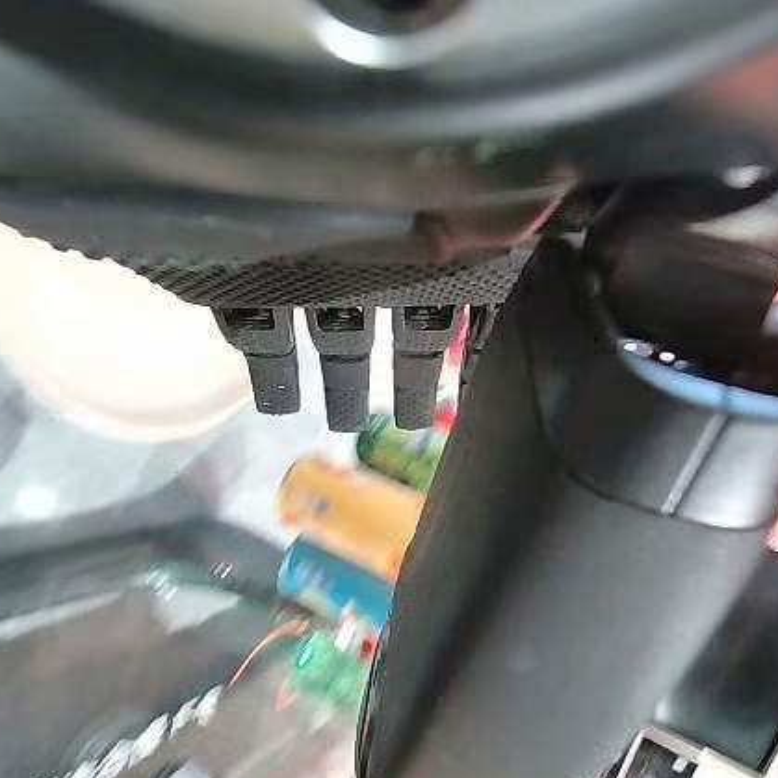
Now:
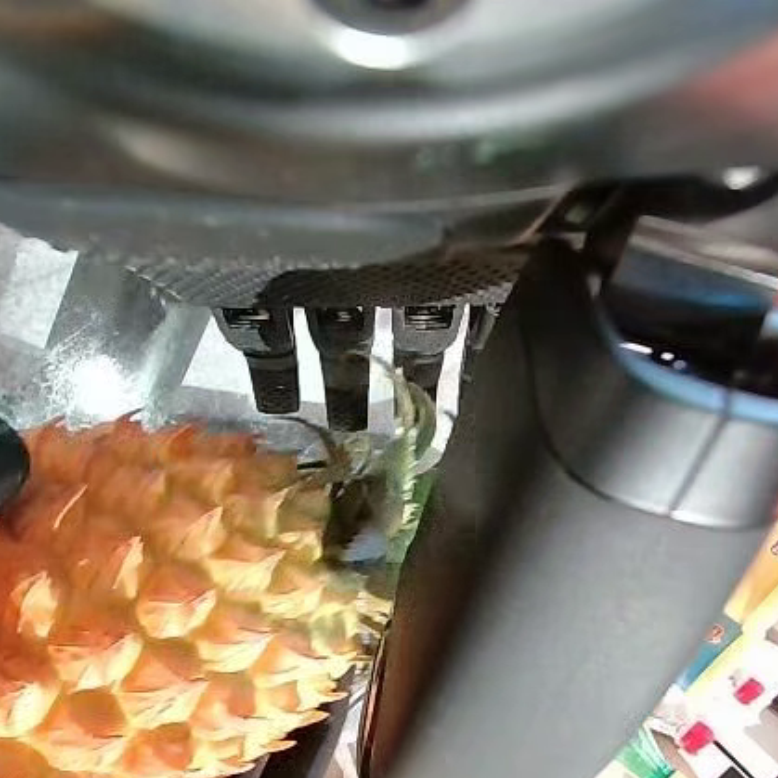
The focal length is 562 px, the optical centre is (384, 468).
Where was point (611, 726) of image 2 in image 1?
on the gripper
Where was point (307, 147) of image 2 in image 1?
on the gripper
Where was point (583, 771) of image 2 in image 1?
on the gripper
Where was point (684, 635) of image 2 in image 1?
on the gripper
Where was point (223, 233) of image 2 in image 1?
on the gripper
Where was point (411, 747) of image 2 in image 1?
on the gripper
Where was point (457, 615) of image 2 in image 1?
on the gripper
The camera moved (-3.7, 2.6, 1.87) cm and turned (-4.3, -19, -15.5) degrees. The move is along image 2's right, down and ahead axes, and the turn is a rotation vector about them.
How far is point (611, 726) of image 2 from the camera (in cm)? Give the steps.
Match in image 1: it moves with the camera, so can't triangulate
Depth by eye ≈ 6.3 cm
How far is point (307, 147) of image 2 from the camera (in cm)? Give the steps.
Match in image 1: it moves with the camera, so can't triangulate
Depth by eye ≈ 4.5 cm
